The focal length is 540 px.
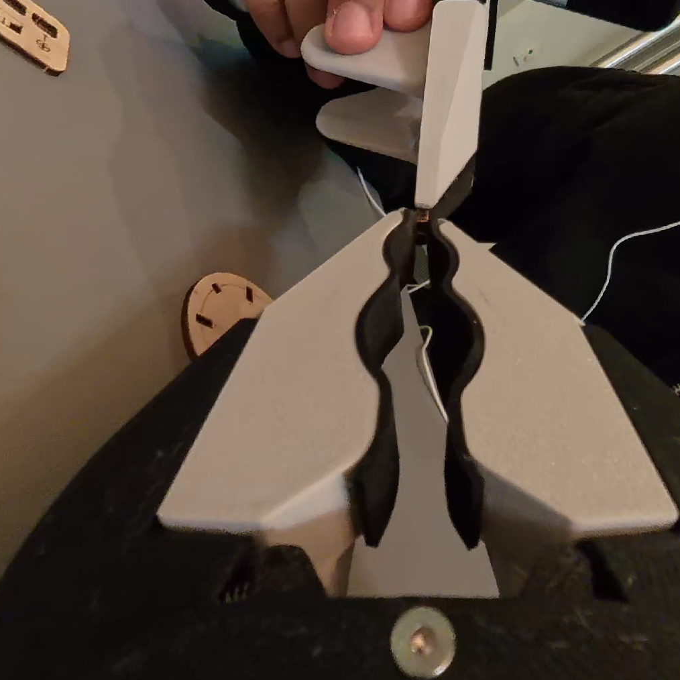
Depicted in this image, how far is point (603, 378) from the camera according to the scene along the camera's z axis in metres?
0.080

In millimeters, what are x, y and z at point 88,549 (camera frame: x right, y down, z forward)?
(-27, 23, 71)

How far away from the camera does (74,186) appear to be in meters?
0.160

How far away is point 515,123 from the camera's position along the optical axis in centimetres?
38.4

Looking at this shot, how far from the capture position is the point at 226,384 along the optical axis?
88 millimetres

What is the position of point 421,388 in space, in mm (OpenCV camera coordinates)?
(48, 25, 299)

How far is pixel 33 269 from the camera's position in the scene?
5.47 inches

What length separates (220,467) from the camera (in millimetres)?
77

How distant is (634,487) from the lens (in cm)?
6.6

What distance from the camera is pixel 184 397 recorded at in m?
0.088

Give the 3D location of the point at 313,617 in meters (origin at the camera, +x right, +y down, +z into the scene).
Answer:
(-0.002, 0.026, 0.057)

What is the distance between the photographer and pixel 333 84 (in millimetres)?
225
